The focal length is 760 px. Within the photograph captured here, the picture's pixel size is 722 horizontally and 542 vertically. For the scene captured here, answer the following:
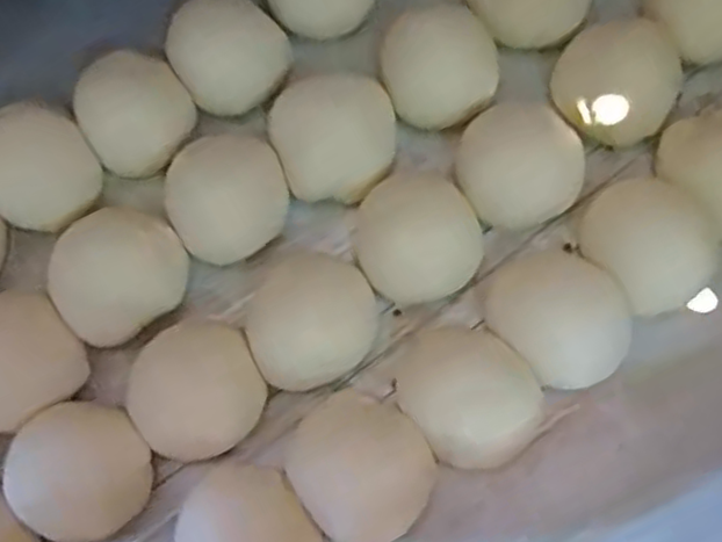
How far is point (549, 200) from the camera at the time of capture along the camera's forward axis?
21.30 inches

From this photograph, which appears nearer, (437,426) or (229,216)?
(437,426)

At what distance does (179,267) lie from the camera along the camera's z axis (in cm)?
54.2

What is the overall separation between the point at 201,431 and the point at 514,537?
22.3 cm

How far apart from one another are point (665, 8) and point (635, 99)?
3.53 inches

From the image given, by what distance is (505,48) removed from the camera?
583 mm

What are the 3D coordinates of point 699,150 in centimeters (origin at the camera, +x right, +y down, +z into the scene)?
(24.4, -8.7, 54.6)

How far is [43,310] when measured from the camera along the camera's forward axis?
54.9 cm

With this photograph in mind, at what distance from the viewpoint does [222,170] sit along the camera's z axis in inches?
20.84

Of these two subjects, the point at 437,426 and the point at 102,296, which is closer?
the point at 437,426

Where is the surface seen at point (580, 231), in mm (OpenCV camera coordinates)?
(159, -29, 549)

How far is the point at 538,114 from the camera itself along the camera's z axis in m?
0.528

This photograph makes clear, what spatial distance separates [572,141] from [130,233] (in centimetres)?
31.6

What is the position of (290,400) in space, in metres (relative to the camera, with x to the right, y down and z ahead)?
(-0.049, 0.091, 0.533)

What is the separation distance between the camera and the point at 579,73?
552 millimetres

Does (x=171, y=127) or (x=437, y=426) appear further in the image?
(x=171, y=127)

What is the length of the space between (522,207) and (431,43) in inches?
5.47

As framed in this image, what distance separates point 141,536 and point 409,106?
361mm

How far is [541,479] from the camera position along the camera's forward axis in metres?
0.523

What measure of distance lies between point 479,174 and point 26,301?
1.113 feet

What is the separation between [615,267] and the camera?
540 mm
